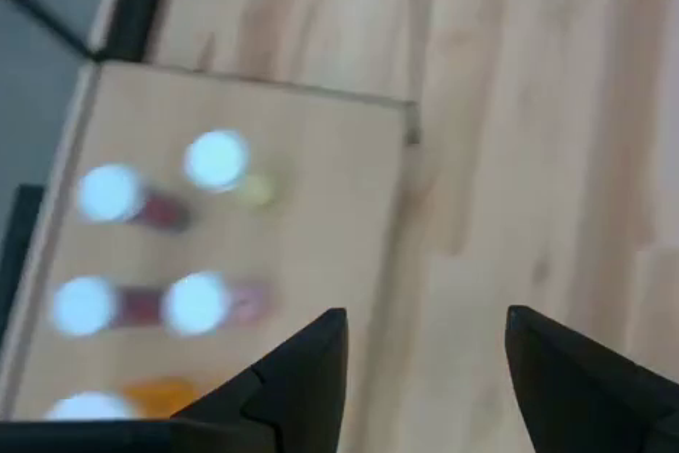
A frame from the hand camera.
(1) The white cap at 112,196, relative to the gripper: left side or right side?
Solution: left
